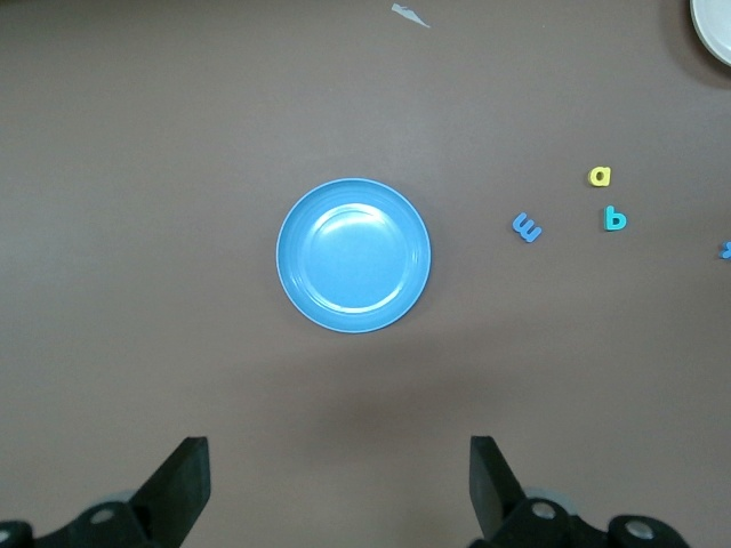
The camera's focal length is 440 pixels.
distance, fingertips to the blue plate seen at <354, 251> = 16.9 in.
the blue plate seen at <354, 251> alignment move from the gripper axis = 0.4 in to the left, 2.4 in up.
